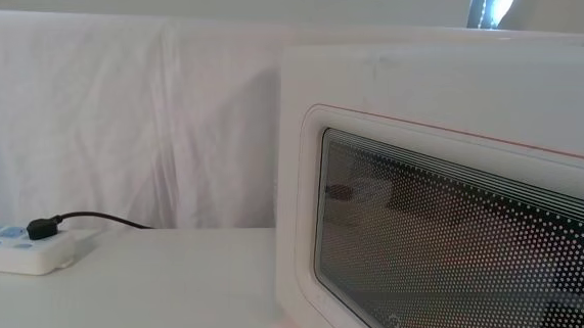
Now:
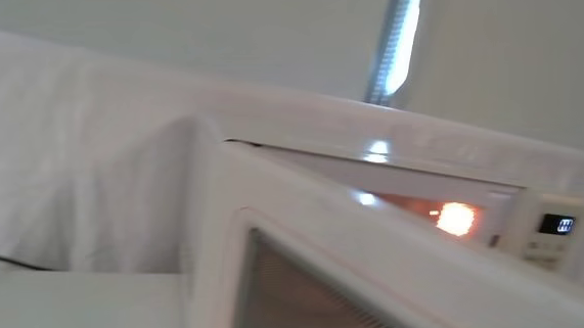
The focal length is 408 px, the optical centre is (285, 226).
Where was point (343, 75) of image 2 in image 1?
[439, 11]
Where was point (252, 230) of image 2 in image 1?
[324, 131]
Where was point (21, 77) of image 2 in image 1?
[120, 50]
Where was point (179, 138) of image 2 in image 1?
[264, 90]
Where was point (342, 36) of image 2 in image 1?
out of view
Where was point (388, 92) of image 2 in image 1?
[495, 21]
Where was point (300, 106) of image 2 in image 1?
[387, 40]
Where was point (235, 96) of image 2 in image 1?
[316, 39]
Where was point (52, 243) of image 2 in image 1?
[159, 205]
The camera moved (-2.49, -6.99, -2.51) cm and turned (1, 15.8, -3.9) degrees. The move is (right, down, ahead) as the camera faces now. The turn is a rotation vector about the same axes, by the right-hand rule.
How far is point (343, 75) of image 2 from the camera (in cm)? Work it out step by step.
In image 1: (439, 11)
Lens distortion: small
Corrected for the turn = (439, 11) rotated by (-1, -15.8, 3.9) degrees = (332, 40)
Shift in y = 40 - 75 = -35 px
Pixels from centre = 40 - 226 = -186 px
Depth = (focal length * move down - pixels from centre * move ahead) / shift = (408 * (-6.99) - (-186) * (-2.51)) / (-35) = (-2851.92 - 466.86) / (-35) = -3318.78 / (-35) = 94.8 cm
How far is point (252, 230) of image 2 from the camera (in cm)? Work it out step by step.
In image 1: (324, 131)
Lens distortion: small
Corrected for the turn = (324, 131) rotated by (-1, -15.8, 3.9) degrees = (217, 137)
Shift in y = 137 - 230 = -93 px
Pixels from centre = 137 - 226 = -89 px
Depth = (focal length * move down - pixels from centre * move ahead) / shift = (408 * (-6.99) - (-89) * (-2.51)) / (-93) = (-2851.92 - 223.39) / (-93) = -3075.31 / (-93) = 33.1 cm
